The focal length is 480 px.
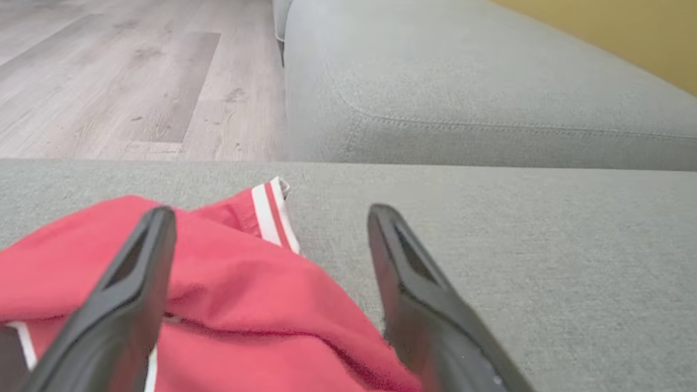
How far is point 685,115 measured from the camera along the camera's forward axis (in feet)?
2.198

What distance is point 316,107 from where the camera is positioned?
0.666m

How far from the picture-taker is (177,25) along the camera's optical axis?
7.191 ft

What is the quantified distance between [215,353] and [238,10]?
273.6 cm

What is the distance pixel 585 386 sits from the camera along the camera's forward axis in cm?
20.2

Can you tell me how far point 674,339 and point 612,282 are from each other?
38mm

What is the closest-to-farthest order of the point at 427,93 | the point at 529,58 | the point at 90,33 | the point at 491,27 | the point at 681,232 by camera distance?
the point at 681,232, the point at 427,93, the point at 529,58, the point at 491,27, the point at 90,33

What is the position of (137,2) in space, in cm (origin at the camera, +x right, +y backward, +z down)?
(-118.8, -256.4, -110.4)

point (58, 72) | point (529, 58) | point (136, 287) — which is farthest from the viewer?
point (58, 72)

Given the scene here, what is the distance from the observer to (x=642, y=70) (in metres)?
0.832

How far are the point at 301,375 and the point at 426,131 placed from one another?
1.560 feet

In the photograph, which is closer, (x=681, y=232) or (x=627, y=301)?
(x=627, y=301)

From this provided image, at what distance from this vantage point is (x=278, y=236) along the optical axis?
0.218m

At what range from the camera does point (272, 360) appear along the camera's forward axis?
5.39 inches

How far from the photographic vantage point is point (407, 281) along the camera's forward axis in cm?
8.5

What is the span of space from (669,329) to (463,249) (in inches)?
3.70

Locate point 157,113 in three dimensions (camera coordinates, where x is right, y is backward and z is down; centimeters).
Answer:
(-53.4, -129.2, -23.4)

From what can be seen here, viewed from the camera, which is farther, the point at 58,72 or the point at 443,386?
the point at 58,72

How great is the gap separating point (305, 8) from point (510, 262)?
104.2 centimetres

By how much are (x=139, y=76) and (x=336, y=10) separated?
850 mm

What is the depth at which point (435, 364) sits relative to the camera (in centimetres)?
7.5

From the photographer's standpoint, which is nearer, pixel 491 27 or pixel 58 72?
pixel 491 27

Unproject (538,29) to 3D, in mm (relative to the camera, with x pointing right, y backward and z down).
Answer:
(371, -1012, -331)
